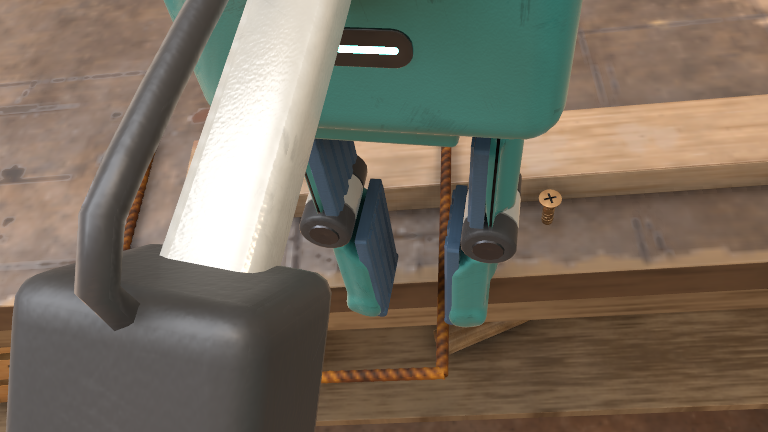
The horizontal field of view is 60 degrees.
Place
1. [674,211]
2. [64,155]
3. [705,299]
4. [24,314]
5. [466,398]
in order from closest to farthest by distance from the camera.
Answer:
[24,314]
[674,211]
[64,155]
[705,299]
[466,398]

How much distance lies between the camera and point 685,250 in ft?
0.811

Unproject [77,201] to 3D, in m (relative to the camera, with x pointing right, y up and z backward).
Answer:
(-0.137, 0.006, -0.296)

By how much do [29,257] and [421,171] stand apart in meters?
0.170

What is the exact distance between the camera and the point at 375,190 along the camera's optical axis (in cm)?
19.7

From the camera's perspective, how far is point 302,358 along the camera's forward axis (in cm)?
6.5

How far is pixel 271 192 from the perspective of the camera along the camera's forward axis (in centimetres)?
7.1

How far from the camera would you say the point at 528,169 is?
0.257m

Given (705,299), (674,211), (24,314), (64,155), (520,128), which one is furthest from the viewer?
(705,299)

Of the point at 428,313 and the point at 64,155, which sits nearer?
the point at 64,155

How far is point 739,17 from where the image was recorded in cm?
31.4

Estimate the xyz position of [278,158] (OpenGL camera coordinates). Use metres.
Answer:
(-0.012, 0.006, -0.073)

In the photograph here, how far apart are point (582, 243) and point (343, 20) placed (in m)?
0.190

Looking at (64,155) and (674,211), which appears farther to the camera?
(64,155)

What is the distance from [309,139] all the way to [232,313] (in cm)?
2.9

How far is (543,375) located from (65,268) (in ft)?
2.601

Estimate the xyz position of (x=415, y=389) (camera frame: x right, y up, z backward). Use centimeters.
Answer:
(3.8, -21.1, -80.7)

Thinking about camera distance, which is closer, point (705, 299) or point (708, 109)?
point (708, 109)

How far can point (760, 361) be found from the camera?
778mm

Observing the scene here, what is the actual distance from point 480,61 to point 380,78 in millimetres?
18

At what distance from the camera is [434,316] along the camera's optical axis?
0.354m

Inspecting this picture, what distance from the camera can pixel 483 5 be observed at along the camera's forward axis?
0.330 feet
